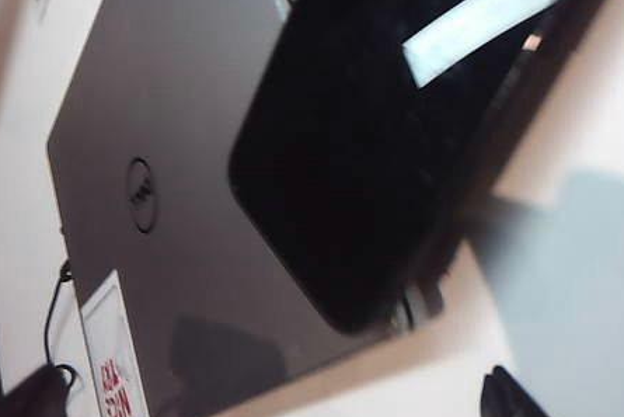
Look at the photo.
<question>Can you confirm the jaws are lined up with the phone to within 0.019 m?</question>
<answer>No</answer>
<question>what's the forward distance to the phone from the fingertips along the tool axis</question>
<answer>0.090 m along the approach axis.</answer>
